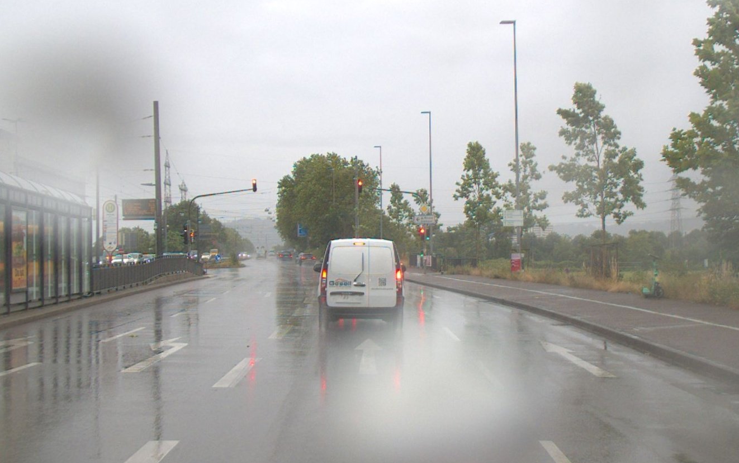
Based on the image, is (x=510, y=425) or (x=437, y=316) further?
(x=437, y=316)

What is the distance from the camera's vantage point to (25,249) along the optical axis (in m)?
21.1

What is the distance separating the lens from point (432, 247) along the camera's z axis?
73083 millimetres

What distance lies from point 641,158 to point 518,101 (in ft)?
31.8

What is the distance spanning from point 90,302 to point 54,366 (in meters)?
13.8

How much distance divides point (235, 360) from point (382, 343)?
18.7ft

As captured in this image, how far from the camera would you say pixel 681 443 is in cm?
726

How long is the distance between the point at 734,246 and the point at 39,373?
70662 mm

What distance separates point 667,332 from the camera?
52.3ft

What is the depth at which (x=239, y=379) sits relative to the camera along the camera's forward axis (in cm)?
1074

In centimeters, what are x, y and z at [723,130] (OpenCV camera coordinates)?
(849, -231, 2163)

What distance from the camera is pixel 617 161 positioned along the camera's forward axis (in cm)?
3576

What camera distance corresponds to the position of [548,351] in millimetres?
14188

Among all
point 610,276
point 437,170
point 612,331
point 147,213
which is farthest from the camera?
point 437,170

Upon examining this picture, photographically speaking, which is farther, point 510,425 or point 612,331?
point 612,331

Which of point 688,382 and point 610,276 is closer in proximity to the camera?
point 688,382

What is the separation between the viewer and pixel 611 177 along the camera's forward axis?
34644 mm

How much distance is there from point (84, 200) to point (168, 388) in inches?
771

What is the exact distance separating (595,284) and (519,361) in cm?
1243

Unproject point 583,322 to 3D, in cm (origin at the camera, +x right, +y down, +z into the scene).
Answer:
(467, 189, 1960)

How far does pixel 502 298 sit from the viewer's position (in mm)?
29068

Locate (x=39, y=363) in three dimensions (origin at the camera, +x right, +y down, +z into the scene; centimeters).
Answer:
(-431, 164, 1180)

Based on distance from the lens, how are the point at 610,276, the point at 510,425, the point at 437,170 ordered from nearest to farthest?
the point at 510,425, the point at 610,276, the point at 437,170
